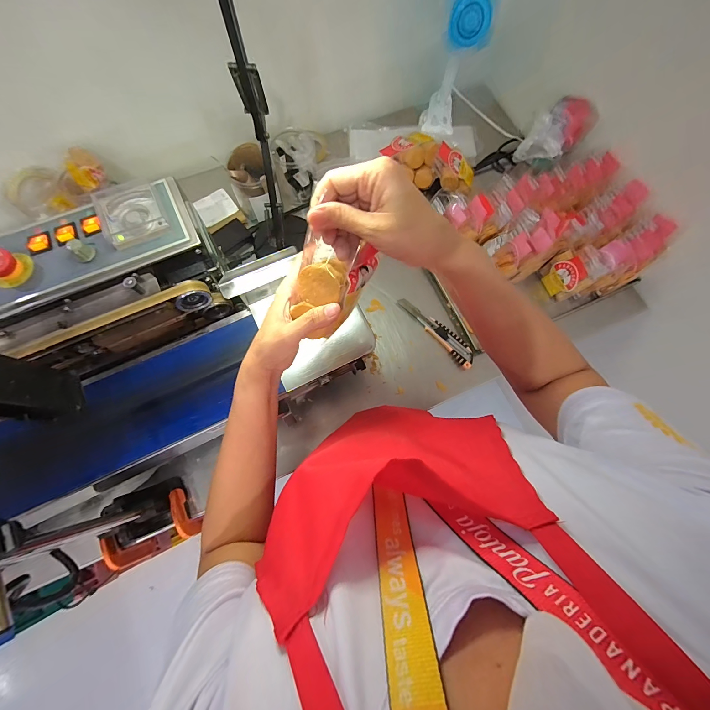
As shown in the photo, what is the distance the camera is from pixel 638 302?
2.209 ft

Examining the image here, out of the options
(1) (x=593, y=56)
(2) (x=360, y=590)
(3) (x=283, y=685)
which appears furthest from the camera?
(1) (x=593, y=56)

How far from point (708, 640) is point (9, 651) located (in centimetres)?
204.5

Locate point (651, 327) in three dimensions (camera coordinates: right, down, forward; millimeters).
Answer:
(632, -59, 657)

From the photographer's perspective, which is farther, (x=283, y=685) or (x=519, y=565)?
(x=519, y=565)

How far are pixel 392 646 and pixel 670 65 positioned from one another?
2.569ft

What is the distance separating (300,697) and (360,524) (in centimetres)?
9.2

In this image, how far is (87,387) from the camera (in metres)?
0.471

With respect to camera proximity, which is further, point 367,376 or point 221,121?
point 221,121

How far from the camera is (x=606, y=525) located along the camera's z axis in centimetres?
18.8

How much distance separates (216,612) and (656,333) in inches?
34.68

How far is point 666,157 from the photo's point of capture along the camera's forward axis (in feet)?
1.707

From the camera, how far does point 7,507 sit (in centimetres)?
38.9

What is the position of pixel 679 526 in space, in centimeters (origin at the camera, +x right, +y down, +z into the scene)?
(18.5, 9.8, 17.6)

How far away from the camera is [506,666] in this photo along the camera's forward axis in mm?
142

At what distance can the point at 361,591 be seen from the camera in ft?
0.597

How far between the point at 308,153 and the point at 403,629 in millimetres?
769

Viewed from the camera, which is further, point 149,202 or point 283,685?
point 149,202

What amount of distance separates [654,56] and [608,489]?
68.1 cm

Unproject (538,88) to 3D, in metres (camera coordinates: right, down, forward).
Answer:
(0.442, -0.640, 0.742)

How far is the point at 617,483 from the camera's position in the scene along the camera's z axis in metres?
0.212

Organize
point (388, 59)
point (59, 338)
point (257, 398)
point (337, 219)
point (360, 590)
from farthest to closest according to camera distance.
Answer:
point (388, 59) → point (59, 338) → point (257, 398) → point (337, 219) → point (360, 590)

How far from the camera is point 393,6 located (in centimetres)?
65.7
